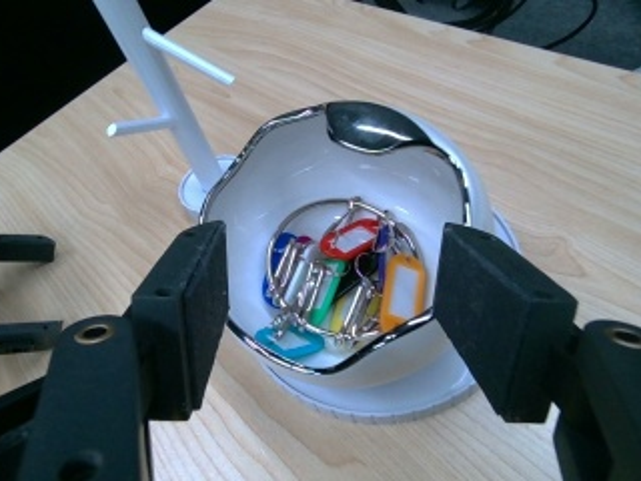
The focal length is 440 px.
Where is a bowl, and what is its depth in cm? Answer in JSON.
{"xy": [321, 151], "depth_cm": 23.9}
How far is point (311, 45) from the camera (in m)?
0.43
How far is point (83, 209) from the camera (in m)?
0.38
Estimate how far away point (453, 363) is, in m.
0.22
